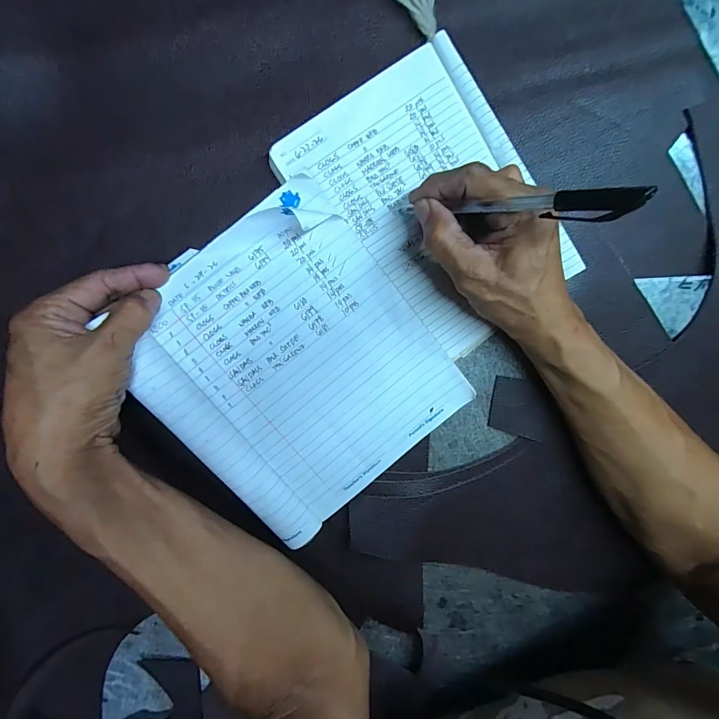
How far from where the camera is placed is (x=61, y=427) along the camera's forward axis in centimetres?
20.2

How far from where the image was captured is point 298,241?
0.27 metres

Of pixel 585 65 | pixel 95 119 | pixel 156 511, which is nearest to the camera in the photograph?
pixel 156 511

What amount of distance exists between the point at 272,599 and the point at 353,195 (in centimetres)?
28.6

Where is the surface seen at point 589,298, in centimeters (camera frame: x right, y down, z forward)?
(18.8, -5.0, 31.0)

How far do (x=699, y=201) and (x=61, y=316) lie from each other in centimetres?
46.7

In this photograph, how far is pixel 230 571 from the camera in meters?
0.25

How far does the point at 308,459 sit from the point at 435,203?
0.652ft

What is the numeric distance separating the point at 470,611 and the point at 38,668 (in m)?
0.35

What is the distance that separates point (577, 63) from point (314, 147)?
212 mm

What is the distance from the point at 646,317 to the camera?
0.31 meters

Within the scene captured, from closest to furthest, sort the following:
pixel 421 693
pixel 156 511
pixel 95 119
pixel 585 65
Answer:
pixel 156 511 < pixel 95 119 < pixel 585 65 < pixel 421 693

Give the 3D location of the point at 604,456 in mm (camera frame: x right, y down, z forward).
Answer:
(179, 71, 278)

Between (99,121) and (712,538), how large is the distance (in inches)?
19.61

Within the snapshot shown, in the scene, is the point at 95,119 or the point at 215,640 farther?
the point at 95,119

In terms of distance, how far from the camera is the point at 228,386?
0.27m

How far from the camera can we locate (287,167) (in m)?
0.26

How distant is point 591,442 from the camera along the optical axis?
0.915ft

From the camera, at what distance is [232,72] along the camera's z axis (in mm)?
263

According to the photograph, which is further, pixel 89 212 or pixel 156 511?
pixel 89 212

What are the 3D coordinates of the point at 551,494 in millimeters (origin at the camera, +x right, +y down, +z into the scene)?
(161, 114, 319)

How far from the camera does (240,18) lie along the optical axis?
0.26 metres
